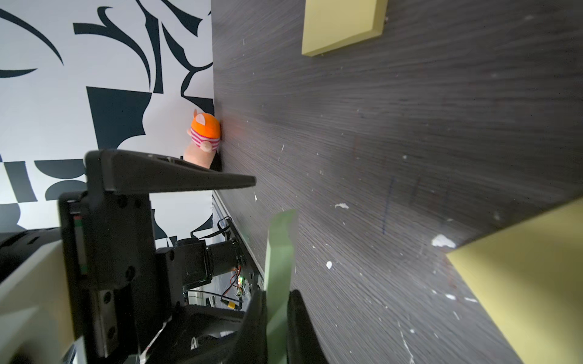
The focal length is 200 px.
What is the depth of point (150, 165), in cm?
11.1
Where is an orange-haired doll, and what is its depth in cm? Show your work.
Pixel: (203, 132)
Opposite edges: (188, 134), (218, 144)
Span in pixels = √((218 − 188)² + (144 − 134)²) = 32 px
Physical span ≈ 8.2 cm
Depth = focal length × physical span / span in pixels = 200 × 8.2 / 32 = 51.2 cm
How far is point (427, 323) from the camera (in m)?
0.13
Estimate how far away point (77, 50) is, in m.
0.46
